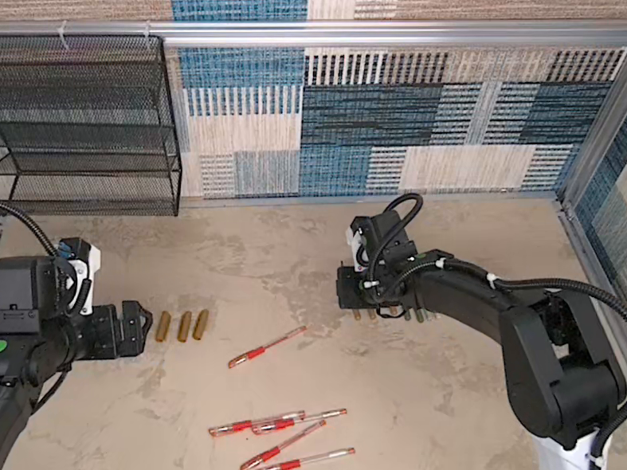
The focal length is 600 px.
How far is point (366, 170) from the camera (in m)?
1.220
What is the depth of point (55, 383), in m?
0.695
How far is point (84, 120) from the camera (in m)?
1.114
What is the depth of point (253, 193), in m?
1.252
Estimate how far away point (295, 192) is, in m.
1.251
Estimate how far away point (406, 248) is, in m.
0.839
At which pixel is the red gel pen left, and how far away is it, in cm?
(253, 428), 92.1 cm
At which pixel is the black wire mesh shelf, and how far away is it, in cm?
(90, 121), 111.4 cm
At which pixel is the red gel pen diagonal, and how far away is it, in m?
(270, 453), 0.902 m
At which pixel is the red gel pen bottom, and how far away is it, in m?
(280, 466), 0.888 m
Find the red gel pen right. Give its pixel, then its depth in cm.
(283, 421), 93.5 cm
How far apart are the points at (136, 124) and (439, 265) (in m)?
0.639
